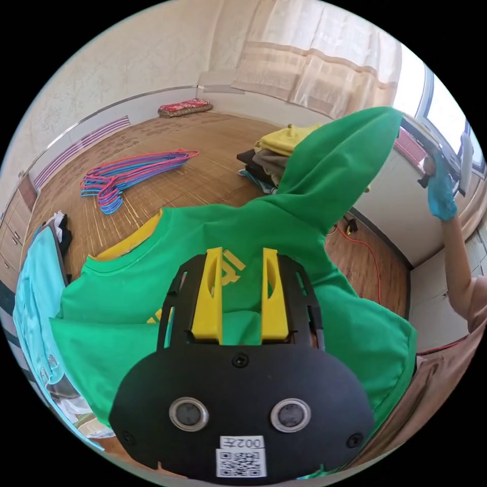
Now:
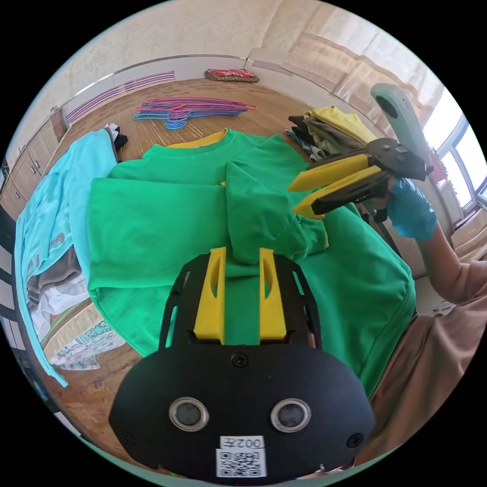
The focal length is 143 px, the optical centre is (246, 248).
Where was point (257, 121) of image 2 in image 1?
[205, 168]
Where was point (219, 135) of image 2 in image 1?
[152, 218]
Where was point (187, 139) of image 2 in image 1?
[122, 232]
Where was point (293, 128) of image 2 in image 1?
[246, 167]
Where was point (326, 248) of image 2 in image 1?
hidden
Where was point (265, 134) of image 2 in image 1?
[213, 189]
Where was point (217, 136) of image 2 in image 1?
[150, 221]
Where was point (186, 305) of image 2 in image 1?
on the gripper
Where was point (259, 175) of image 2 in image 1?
hidden
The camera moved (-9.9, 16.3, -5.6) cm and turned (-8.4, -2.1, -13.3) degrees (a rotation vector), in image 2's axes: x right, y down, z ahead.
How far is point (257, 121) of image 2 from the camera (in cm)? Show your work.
Same point in image 1: (205, 168)
Lens distortion: too large to triangulate
Depth by eye ≈ 45.0 cm
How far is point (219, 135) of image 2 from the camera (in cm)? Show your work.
Same point in image 1: (152, 218)
Lens distortion: too large to triangulate
Depth by eye ≈ 31.9 cm
